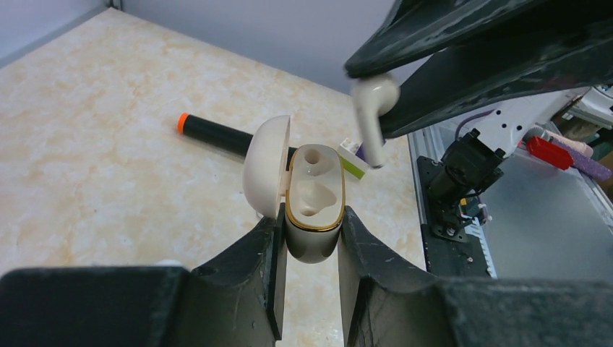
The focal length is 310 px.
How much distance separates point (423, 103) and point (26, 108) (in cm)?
55.9

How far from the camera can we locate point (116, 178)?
411mm

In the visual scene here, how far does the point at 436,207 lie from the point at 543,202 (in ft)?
1.102

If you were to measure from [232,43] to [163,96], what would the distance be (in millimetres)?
284

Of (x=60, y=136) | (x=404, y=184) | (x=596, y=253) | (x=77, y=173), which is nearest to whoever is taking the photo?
(x=77, y=173)

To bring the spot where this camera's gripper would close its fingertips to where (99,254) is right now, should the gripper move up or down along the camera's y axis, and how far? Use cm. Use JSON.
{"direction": "down", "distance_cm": 7.1}

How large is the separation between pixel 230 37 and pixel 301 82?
206 millimetres

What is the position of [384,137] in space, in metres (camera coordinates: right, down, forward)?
(0.024, -0.012, 0.104)

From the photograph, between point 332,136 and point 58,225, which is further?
point 332,136

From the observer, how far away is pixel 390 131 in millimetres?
101

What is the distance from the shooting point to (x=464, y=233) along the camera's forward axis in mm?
545

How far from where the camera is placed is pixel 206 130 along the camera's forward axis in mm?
485

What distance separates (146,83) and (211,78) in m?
0.121

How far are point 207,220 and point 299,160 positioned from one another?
0.323 metres

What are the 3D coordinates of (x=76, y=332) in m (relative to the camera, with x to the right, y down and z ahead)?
(-0.024, 0.016, 0.031)

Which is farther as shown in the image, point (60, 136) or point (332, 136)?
point (332, 136)

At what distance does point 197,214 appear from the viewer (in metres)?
0.416

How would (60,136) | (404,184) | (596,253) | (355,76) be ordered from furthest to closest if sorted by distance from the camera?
(596,253), (404,184), (60,136), (355,76)

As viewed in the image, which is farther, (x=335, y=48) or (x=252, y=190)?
(x=335, y=48)

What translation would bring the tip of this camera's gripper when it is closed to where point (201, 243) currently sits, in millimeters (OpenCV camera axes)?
(-138, 68, 242)

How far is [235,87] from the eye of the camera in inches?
24.66

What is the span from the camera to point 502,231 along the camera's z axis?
59.0 centimetres

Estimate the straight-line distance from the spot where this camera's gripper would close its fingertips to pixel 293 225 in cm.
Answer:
3.8

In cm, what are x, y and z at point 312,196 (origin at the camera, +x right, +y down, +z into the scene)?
(0.0, 0.9, 12.0)

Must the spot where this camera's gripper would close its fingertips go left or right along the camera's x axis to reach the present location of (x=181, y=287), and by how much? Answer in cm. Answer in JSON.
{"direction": "left", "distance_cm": 1.7}

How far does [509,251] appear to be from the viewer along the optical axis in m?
0.562

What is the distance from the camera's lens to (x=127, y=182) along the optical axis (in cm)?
41.3
